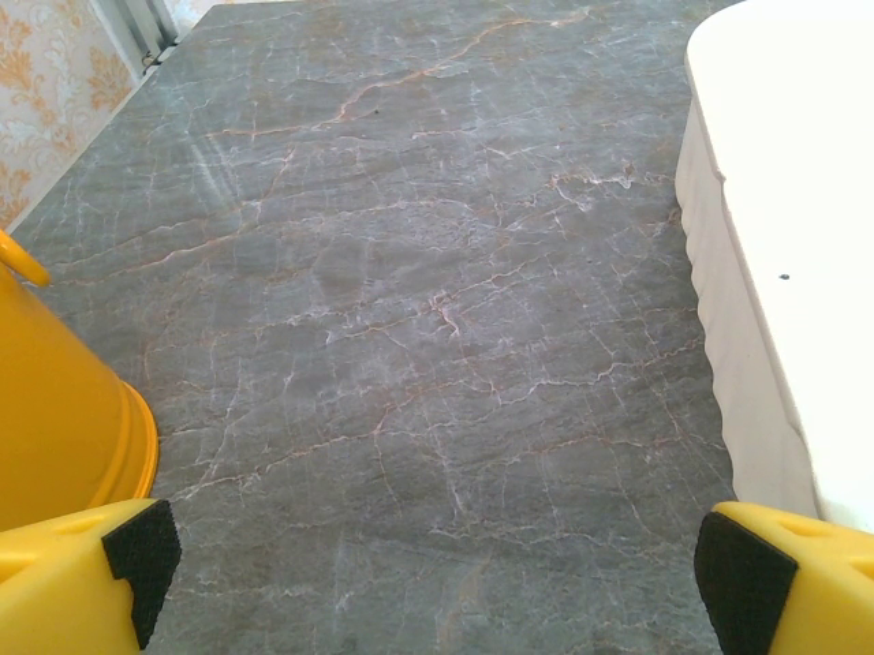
measured depth of the white tub at (779, 273): 12 centimeters
measured depth of the yellow cup at (55, 410): 14 centimeters
gripper lateral delta to the white tub at (779, 273): right by 8 centimeters
the yellow cup at (55, 410) left/right from fingers: left by 10 centimeters
tool-frame up/down offset to the white tub at (779, 273): up by 3 centimeters
